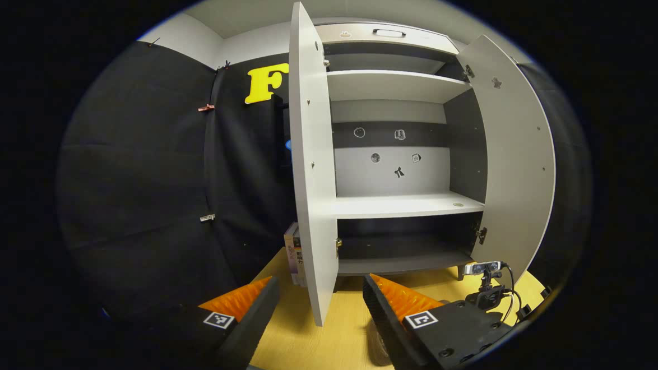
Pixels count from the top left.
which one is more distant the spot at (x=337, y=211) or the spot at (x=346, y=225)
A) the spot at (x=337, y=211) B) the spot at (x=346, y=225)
B
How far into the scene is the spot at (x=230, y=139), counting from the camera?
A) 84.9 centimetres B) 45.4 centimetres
A
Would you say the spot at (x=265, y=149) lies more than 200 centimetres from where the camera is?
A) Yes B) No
B
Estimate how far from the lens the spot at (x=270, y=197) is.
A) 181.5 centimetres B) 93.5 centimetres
B
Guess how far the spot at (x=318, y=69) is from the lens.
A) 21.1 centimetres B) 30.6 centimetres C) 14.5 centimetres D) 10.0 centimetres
B
